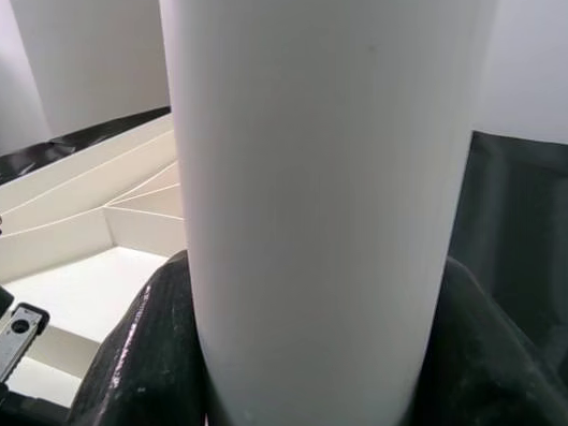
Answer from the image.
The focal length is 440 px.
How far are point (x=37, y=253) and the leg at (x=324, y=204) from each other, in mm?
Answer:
It's about 317 millimeters.
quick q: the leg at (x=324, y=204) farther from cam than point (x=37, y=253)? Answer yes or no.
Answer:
no
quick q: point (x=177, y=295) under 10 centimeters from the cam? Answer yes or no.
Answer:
yes
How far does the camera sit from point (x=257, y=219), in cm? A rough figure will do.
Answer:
Its depth is about 5 centimeters.
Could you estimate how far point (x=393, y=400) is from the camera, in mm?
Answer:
Its depth is about 61 millimeters.
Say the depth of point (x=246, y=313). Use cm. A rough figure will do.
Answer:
The depth is 5 centimeters.
